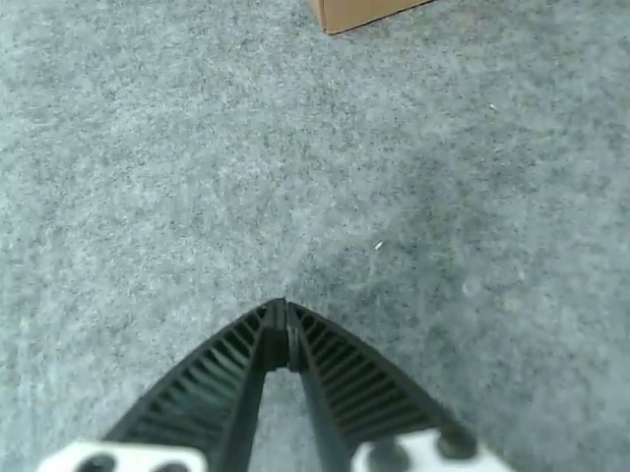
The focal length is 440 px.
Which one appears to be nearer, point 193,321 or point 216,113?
point 193,321

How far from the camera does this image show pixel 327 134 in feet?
0.65

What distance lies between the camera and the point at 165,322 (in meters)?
0.17

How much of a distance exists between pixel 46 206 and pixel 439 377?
177mm

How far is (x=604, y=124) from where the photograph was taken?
7.29 inches

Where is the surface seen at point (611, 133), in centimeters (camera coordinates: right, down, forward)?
(12.3, -4.2, 18.3)

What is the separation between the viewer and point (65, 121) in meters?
0.21

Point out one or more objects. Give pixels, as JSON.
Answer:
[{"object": "box", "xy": [359, 13]}]

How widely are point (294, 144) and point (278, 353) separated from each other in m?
0.11

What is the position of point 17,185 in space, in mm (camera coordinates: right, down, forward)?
(-134, -23, 202)

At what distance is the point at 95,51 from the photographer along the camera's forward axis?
22.9 cm

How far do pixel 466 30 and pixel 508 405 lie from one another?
0.17 meters

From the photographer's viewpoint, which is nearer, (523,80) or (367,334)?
(367,334)

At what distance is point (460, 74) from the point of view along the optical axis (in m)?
0.20

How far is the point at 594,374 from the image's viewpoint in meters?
0.15

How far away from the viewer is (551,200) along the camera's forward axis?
0.17 meters

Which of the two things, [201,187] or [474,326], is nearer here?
[474,326]

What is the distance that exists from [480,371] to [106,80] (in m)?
0.21
